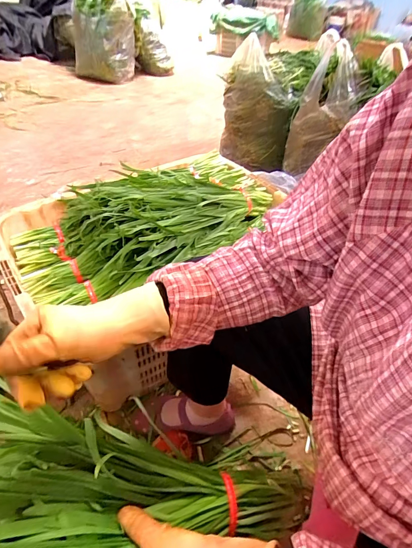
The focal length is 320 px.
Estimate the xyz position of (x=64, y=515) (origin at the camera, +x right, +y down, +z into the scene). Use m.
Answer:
(-0.139, 0.237, 0.309)

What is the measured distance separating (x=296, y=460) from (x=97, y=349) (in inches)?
24.39

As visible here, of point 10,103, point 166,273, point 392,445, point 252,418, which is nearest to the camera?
point 392,445

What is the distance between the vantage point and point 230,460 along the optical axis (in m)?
0.70

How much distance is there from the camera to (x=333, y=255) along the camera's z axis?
313 mm

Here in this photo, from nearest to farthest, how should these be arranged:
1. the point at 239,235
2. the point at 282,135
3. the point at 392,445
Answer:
the point at 392,445 < the point at 239,235 < the point at 282,135

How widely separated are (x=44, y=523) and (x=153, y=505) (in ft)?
0.36

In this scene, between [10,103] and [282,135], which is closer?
[282,135]

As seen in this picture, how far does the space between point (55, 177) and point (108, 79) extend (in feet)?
4.51

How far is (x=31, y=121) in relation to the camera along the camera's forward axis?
195.2cm

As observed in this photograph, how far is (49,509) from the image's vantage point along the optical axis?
307 mm

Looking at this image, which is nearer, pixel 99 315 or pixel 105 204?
pixel 99 315

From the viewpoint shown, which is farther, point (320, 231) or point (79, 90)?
point (79, 90)

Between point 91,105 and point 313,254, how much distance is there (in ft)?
7.63

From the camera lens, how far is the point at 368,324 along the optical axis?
0.29 meters

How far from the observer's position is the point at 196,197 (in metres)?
0.70

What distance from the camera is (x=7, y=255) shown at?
64.0 cm

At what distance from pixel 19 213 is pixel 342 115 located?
980 mm

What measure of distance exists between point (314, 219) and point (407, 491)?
25.0 centimetres

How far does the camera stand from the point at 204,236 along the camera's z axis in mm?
671

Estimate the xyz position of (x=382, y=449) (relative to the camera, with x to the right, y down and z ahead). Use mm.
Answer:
(154, 153, 276)

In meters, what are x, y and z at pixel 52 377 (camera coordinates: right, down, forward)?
(-0.142, 0.096, 0.292)

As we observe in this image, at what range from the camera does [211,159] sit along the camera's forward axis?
91.3cm
